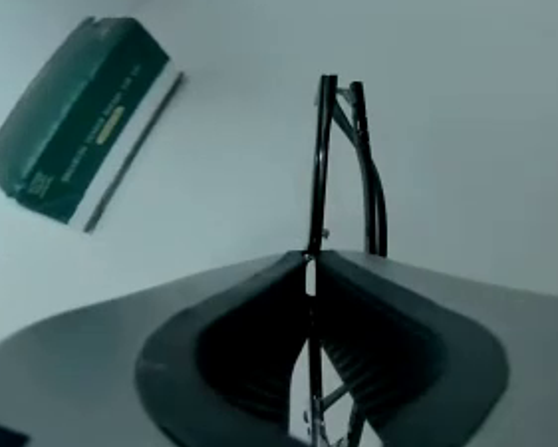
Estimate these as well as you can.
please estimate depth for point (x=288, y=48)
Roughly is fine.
About 22 cm from the camera.
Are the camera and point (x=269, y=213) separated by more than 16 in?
No
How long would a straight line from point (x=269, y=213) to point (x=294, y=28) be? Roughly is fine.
Straight line: 17 cm.
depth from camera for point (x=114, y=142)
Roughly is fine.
Around 21 cm.
